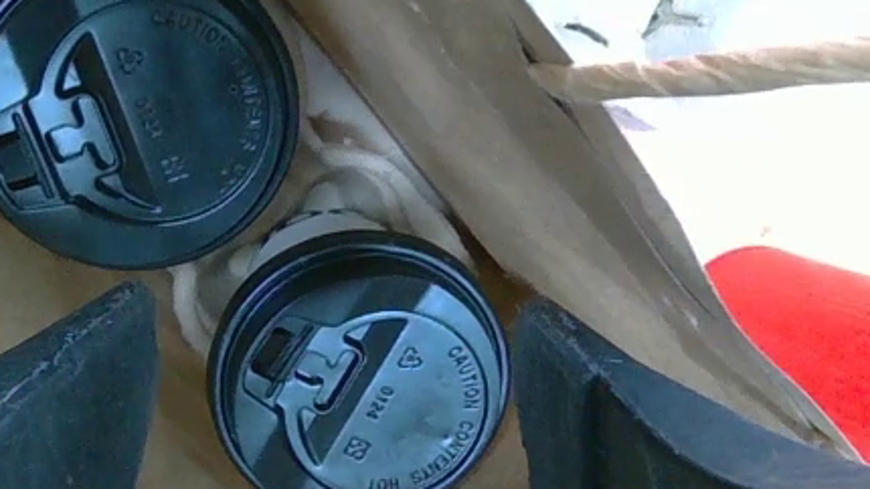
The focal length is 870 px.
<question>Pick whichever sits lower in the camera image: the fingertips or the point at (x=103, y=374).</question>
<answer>the point at (x=103, y=374)</answer>
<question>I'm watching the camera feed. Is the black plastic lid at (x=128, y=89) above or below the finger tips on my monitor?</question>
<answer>above</answer>
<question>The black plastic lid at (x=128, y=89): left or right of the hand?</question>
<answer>left</answer>
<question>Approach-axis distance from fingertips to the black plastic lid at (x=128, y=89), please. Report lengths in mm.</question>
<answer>approx. 81 mm</answer>
